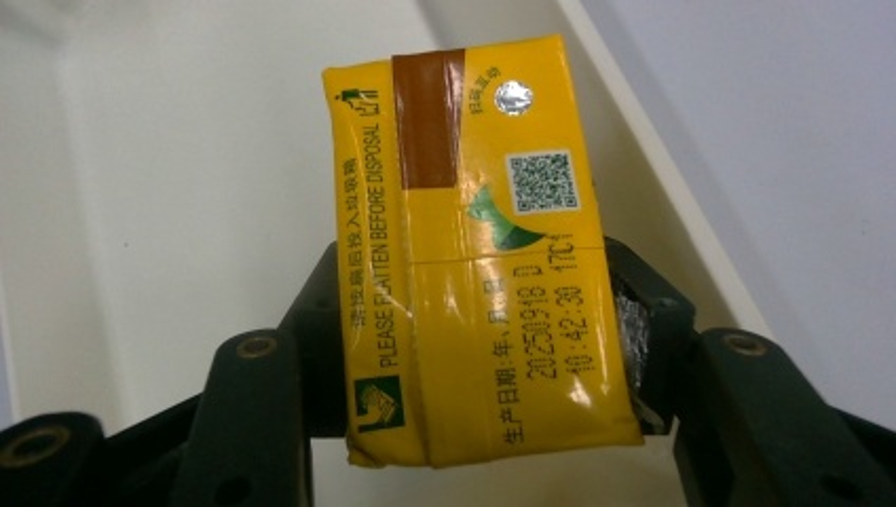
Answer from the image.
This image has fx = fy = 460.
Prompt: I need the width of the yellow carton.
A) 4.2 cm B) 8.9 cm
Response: A) 4.2 cm

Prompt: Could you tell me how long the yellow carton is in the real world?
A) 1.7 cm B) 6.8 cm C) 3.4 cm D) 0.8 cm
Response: B) 6.8 cm

